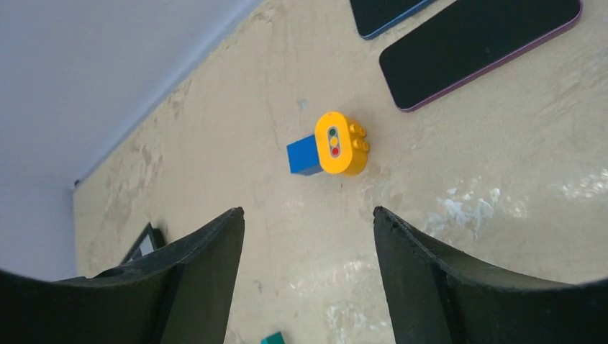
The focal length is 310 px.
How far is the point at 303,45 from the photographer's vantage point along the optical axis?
387 millimetres

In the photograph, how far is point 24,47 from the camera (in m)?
0.441

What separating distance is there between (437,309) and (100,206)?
0.821m

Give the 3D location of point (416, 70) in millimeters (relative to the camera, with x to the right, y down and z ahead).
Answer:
(105, -94, 289)

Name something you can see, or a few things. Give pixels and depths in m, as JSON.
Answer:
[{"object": "blue-and-orange toy block", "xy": [332, 147], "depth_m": 0.308}]

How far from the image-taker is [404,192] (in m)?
0.292

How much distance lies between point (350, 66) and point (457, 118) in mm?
129

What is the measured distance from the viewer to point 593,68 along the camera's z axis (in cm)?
21.7

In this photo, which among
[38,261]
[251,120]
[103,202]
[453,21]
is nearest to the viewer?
[453,21]

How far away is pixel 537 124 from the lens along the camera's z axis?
234 millimetres

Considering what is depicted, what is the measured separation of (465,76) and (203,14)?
1.254ft

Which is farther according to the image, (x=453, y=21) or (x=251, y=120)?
(x=251, y=120)

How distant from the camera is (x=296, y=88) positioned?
386 millimetres

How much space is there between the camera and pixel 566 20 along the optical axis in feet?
0.736

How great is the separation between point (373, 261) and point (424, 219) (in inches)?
2.62

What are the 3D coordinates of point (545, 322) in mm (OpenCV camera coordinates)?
(35, 22, 44)

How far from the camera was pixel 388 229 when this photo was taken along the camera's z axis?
0.119m

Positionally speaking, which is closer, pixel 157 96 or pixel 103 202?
pixel 157 96
